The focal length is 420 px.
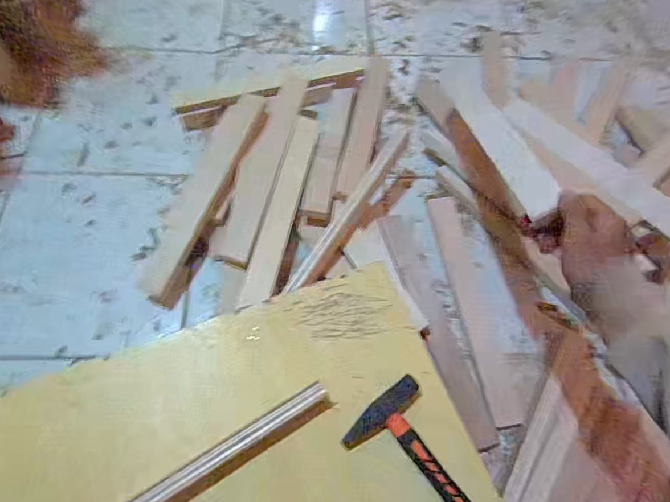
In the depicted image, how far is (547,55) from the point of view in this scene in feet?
2.760

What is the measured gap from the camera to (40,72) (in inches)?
28.95

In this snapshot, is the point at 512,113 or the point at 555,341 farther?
the point at 512,113

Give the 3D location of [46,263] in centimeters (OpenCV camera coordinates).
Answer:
(-42.7, 1.9, 60.0)

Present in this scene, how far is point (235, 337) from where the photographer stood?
44.3cm

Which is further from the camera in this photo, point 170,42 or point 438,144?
point 170,42

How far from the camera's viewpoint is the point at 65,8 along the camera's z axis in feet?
2.600

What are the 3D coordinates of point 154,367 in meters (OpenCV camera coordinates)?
(-0.188, 0.121, 0.427)

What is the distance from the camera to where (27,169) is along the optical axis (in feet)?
2.150

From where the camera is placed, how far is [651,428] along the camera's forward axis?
1.712 feet

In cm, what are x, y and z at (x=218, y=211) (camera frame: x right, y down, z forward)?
(-17.4, -5.9, 61.2)

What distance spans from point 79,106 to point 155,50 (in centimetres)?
18.7

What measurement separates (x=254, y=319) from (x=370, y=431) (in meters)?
0.165

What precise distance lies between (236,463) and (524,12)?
39.81 inches

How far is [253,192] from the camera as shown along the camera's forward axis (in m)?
0.624

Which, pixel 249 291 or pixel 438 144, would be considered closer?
pixel 249 291

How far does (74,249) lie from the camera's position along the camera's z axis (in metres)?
0.609

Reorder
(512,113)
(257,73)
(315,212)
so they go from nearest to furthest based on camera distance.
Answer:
(315,212), (512,113), (257,73)

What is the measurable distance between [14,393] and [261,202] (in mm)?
371

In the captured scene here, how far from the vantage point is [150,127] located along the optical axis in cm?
72.8

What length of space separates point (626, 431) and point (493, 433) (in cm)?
16.0

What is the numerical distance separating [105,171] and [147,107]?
0.153 metres

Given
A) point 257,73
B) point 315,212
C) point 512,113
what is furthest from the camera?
point 257,73
